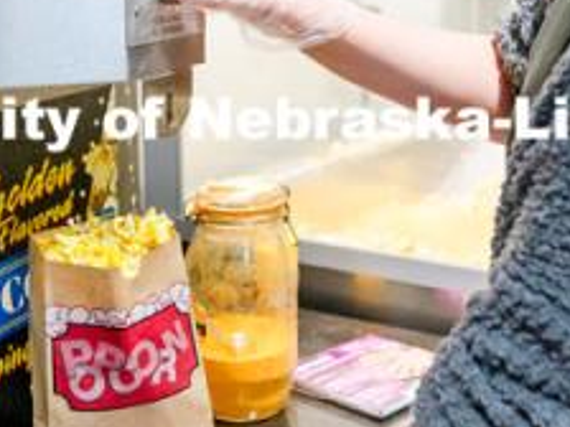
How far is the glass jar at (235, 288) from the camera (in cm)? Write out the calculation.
Edge pixels: (242, 182), (241, 424)
Physical size ≈ 25.3 cm
Size in pixels = √((242 - 241)² + (424 - 182)²) = 242 px
Focal length ≈ 1240 px
Depth = focal length × physical size / size in pixels = 1240 × 25.3 / 242 = 129.6 cm
